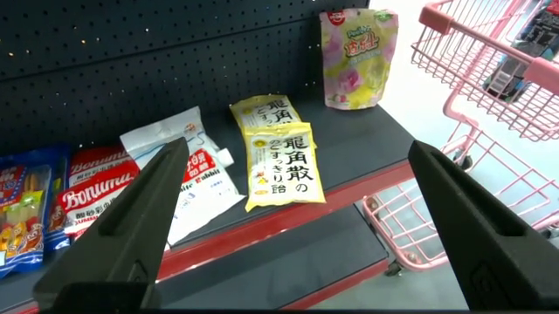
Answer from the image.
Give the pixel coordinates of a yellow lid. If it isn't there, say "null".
null

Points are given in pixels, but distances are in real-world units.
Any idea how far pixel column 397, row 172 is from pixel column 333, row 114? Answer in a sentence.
The distance from pixel column 397, row 172 to pixel column 333, row 114 is 18.7 centimetres.

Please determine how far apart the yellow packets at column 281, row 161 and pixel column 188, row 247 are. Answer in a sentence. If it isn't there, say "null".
A string stretched from the yellow packets at column 281, row 161 to pixel column 188, row 247 would measure 21.0 centimetres.

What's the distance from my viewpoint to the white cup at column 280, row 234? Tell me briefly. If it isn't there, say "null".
null

